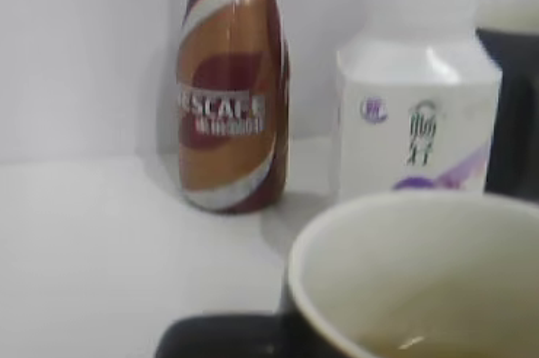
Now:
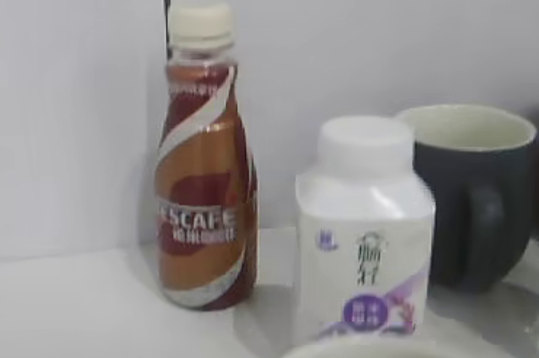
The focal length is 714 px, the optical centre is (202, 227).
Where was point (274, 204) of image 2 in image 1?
[306, 112]
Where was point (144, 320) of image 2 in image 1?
[163, 223]
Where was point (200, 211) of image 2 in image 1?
[226, 97]
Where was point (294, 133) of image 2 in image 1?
[331, 30]
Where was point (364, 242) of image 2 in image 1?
[418, 112]
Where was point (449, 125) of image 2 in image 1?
[506, 18]
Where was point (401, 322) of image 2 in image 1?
hidden
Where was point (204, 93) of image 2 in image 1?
out of view
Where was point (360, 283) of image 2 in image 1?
[410, 163]
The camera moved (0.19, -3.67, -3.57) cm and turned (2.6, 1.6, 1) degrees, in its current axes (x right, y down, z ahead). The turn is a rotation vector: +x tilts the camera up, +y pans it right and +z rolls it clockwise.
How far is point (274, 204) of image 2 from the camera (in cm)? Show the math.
In image 1: (306, 112)
Lens distortion: small
Without the rotation = (306, 112) rotated by (-2.6, -1.6, -1) degrees = (283, 144)
Disparity in y = 144 - 204 = -60 px
Pixels from centre = 144 - 227 = -83 px
Depth = (focal length · move down - pixels from centre · move ahead) / disparity = (714 · (-3.67) - (-83) · (-3.57)) / (-60) = (-2620.38 - 296.31) / (-60) = -2916.69 / (-60) = 48.6 cm
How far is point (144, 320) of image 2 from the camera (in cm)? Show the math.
In image 1: (163, 223)
Lens distortion: small
Without the rotation = (163, 223) rotated by (-2.6, -1.6, -1) degrees = (143, 256)
Disparity in y = 256 - 320 = -64 px
Pixels from centre = 256 - 227 = 29 px
Depth = (focal length · move down - pixels from centre · move ahead) / disparity = (714 · (-3.67) - 29 · (-3.57)) / (-64) = (-2620.38 - (-103.53)) / (-64) = -2516.85 / (-64) = 39.3 cm
